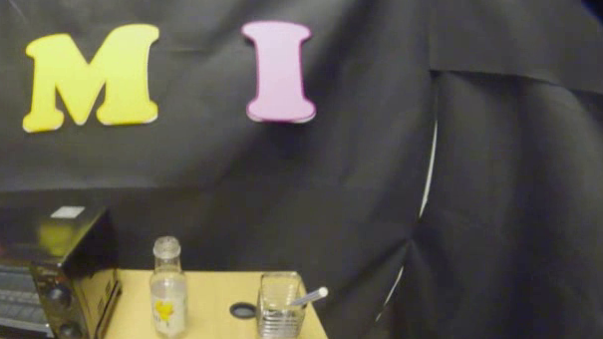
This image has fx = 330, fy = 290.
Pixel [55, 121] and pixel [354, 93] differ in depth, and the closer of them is pixel [55, 121].
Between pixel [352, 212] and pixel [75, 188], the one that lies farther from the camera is pixel [352, 212].
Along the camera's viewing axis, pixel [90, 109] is 69 cm out.
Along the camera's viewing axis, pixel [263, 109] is 84 cm out.
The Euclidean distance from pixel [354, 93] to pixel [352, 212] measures 39 cm.
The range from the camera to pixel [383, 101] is 91 cm.
